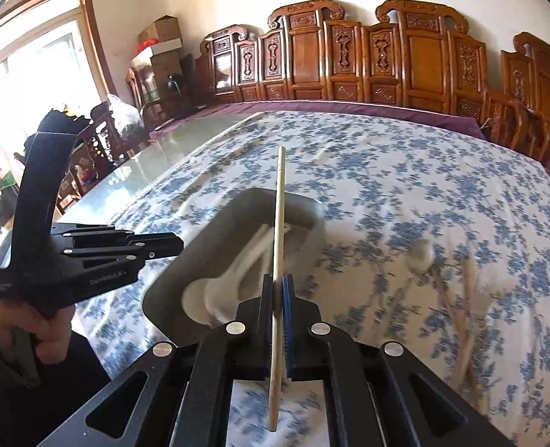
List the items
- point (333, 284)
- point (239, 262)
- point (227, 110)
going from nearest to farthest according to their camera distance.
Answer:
point (333, 284) < point (239, 262) < point (227, 110)

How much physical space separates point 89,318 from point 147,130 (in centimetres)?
169.8

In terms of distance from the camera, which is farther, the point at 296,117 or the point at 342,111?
the point at 342,111

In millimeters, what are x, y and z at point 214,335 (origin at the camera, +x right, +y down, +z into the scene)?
(-21, 39, 72)

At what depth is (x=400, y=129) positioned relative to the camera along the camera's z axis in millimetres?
508

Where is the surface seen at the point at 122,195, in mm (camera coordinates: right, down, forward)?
(-410, -77, 531)

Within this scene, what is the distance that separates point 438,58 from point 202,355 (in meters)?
1.391

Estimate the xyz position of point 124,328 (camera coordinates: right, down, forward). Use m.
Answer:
(-0.195, 0.135, 0.235)

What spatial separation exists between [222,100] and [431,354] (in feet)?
6.379

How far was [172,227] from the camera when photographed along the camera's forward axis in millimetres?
371

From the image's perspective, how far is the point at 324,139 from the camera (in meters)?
0.516

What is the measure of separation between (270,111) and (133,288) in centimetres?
69.5

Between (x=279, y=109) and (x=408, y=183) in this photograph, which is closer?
(x=408, y=183)

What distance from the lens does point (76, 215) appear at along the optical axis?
21.05 inches

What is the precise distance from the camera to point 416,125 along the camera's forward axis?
517 mm

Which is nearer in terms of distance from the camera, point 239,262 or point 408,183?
point 239,262

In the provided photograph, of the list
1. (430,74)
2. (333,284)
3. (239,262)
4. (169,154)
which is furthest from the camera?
(430,74)

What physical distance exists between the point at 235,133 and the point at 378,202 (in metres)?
0.488

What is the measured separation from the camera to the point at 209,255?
279 millimetres

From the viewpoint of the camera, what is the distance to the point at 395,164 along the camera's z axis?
390mm

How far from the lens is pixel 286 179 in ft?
1.342

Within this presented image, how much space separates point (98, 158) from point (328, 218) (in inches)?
51.03

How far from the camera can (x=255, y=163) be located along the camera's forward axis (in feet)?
1.562
